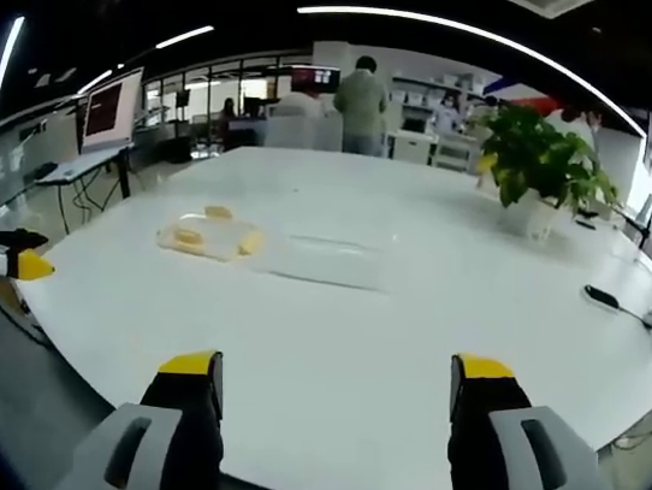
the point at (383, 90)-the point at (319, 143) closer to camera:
the point at (319, 143)
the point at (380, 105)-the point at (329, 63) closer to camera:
the point at (380, 105)
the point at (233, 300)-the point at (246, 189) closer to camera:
the point at (233, 300)
